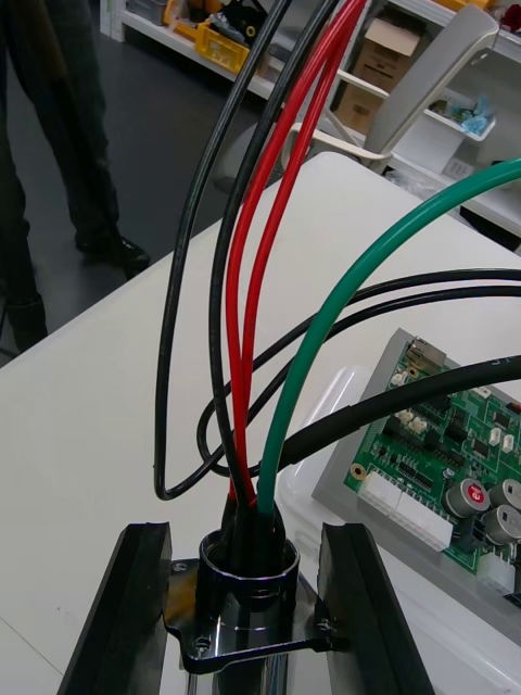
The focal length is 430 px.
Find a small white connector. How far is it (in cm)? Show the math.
Location: (375, 489)
Edge pixels: (372, 504), (388, 481)
Apparent size = √((388 − 372)² + (504 − 481)²) = 28 px
Physical size ≈ 1.6 cm
Distance from the camera = focal length × physical size / apparent size = 430 × 1.6 / 28 = 24.6 cm
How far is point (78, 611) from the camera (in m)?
0.290
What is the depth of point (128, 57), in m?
2.758
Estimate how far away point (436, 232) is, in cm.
75.9
